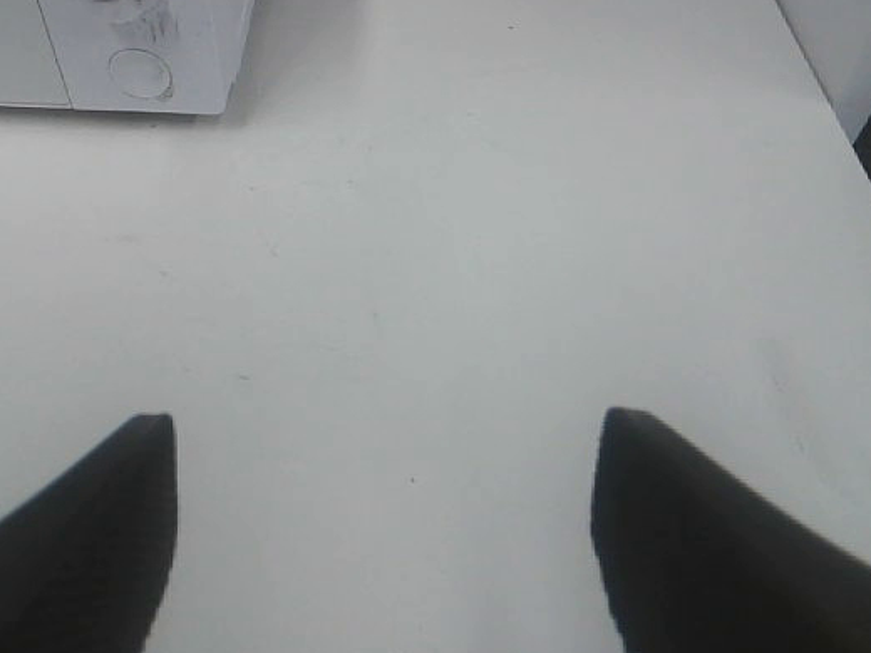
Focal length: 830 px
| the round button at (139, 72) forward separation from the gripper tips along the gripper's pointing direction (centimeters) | 39.9 |
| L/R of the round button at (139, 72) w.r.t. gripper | left |
